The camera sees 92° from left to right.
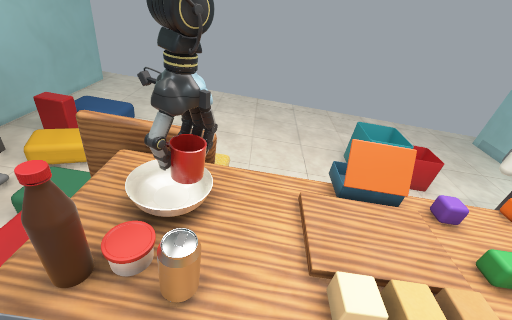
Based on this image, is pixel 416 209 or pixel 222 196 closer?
pixel 222 196

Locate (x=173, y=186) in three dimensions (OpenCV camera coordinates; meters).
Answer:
(-0.209, 0.067, 0.625)

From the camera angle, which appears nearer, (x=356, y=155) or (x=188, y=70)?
(x=188, y=70)

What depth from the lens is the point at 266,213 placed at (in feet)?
2.00

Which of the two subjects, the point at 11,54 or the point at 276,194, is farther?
the point at 11,54

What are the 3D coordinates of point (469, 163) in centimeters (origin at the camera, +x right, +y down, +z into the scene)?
(246.7, 4.0, 285.5)

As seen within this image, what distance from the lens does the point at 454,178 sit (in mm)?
2491

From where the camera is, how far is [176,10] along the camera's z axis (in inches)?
14.19

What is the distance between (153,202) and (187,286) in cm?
24.8

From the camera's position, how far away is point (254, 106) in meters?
3.25

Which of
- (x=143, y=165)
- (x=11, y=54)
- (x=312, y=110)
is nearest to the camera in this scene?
(x=143, y=165)

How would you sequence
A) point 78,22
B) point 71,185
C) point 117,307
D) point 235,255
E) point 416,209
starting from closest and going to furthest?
1. point 117,307
2. point 235,255
3. point 416,209
4. point 71,185
5. point 78,22

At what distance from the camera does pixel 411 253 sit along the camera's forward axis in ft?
1.78

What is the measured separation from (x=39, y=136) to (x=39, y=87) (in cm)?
93.9

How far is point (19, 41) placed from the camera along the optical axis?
2022 millimetres

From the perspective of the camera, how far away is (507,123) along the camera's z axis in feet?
9.82

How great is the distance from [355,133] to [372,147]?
5.781 ft

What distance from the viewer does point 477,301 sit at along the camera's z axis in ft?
1.41

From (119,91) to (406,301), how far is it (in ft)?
10.91

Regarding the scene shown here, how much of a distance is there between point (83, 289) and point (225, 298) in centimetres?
22.9

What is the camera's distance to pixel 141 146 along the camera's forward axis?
76.1 cm

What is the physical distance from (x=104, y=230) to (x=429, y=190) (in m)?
2.55

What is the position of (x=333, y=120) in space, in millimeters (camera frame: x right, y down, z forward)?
(1034, -527, 3298)
